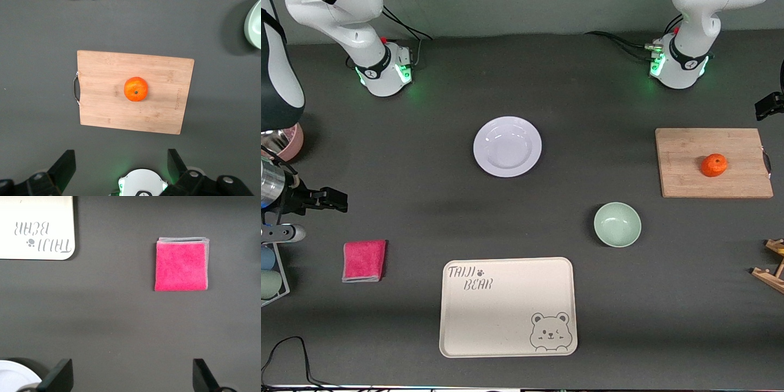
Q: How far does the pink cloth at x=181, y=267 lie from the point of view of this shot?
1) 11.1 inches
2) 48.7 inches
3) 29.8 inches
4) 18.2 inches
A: 4
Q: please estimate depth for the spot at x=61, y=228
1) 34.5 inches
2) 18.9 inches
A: 2
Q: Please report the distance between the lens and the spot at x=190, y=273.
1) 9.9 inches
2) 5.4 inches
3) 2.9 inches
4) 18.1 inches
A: 4
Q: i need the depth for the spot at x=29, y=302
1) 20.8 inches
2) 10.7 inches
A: 1
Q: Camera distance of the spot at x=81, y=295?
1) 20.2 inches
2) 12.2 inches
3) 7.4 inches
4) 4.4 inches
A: 1
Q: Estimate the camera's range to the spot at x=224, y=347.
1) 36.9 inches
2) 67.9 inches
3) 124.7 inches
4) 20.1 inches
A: 4
